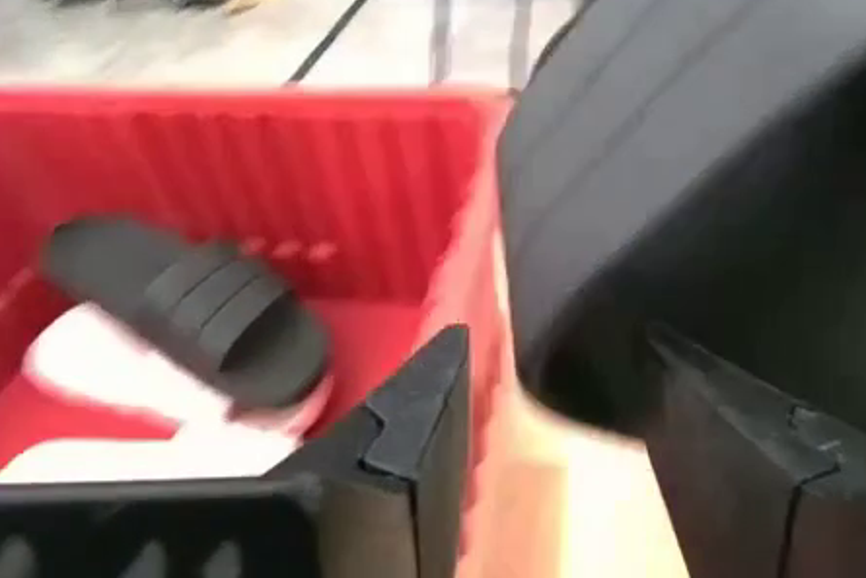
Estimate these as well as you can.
The black slide seen at <199, 296> measures 8.6 cm across.
The range from the camera to the red bin seen at <341, 178> is 47.3 cm.
The distance between the lens and the black slide seen at <199, 296> is 42.6 cm.
